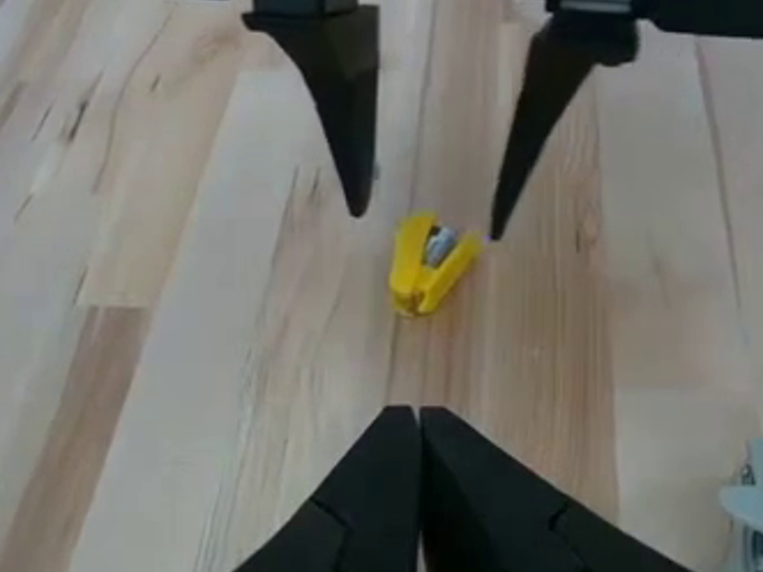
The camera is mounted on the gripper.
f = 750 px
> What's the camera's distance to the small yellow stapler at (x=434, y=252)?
0.278 metres
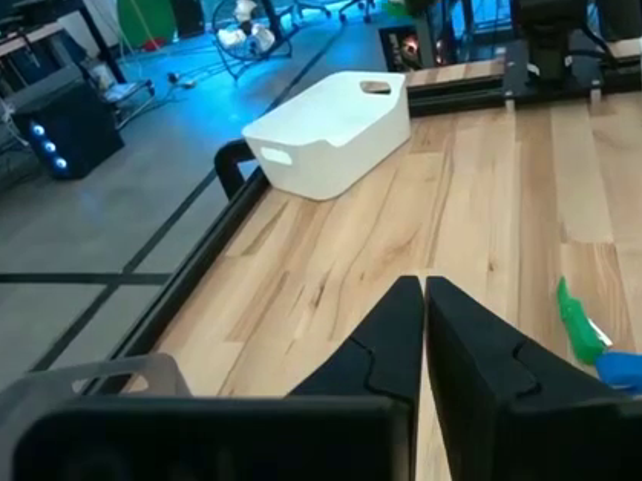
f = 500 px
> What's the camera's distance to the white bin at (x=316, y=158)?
0.561 metres
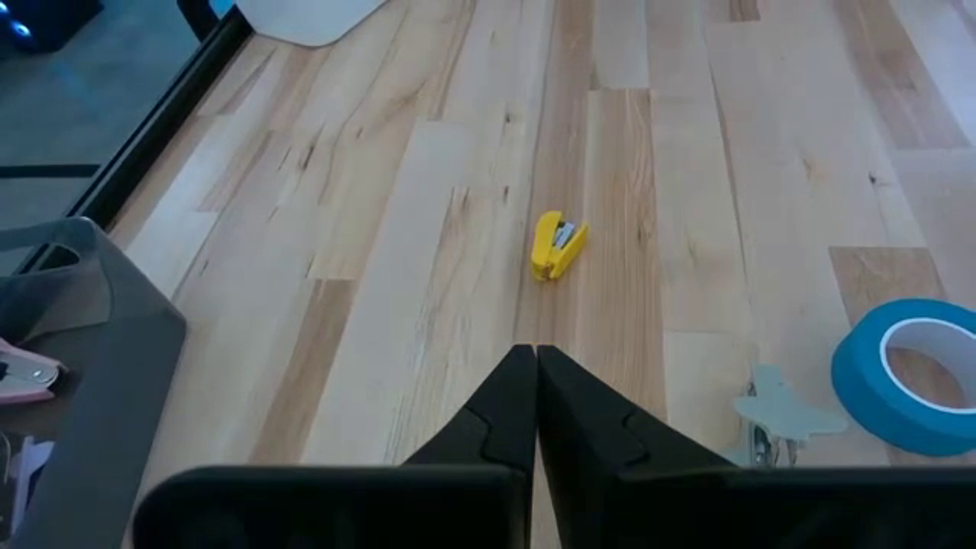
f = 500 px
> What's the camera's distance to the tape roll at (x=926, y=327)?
0.212 metres
